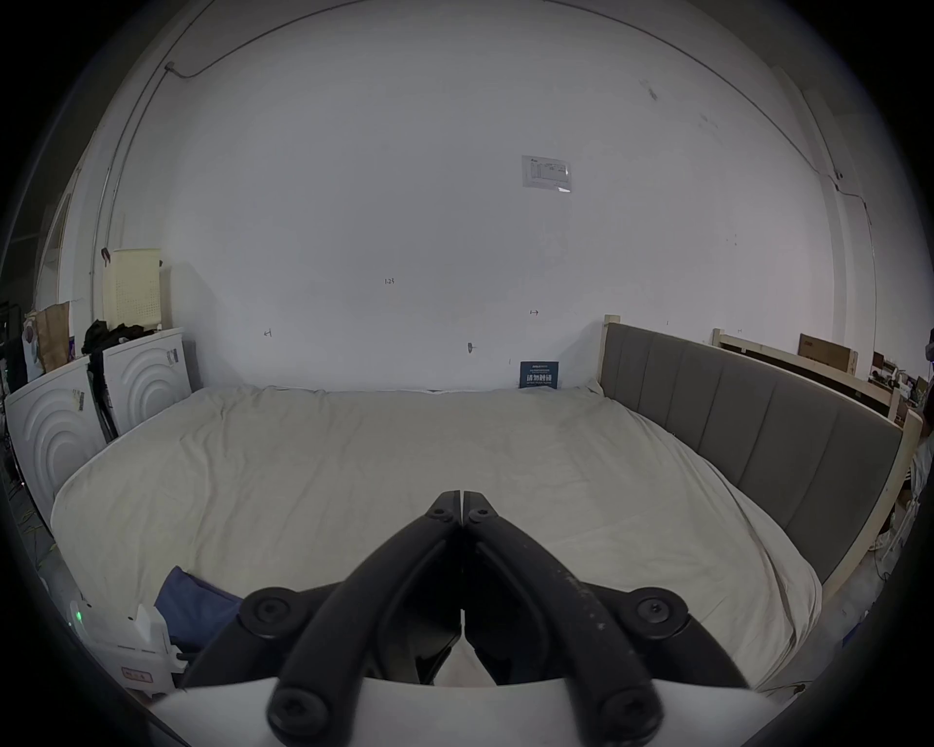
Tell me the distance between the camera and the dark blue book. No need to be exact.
Roughly 1.21 m.

